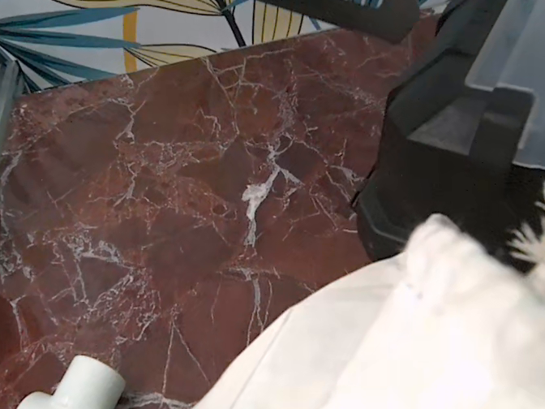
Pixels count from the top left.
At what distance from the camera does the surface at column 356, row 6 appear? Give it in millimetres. 226 millimetres
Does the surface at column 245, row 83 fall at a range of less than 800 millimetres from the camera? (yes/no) yes
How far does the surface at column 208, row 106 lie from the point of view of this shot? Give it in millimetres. 569 millimetres
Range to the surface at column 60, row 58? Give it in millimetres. 686 millimetres
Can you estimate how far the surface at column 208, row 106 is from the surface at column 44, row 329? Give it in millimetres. 268 millimetres
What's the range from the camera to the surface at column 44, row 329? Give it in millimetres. 404 millimetres
